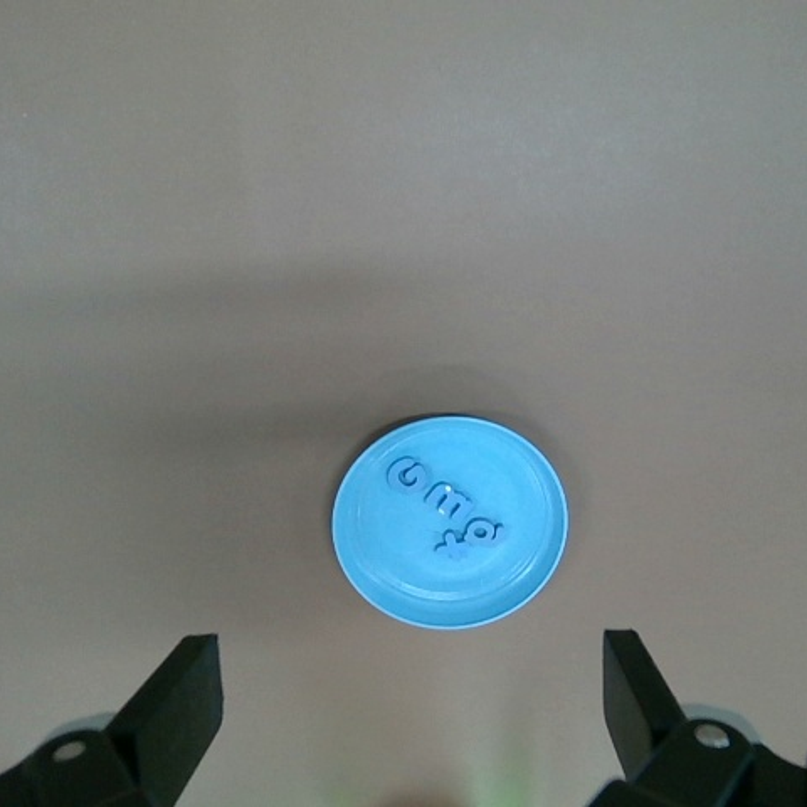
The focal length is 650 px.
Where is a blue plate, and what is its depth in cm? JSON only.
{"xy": [448, 522], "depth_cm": 56.4}
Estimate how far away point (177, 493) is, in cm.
55.0
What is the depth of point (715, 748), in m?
0.10
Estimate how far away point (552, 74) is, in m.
0.47
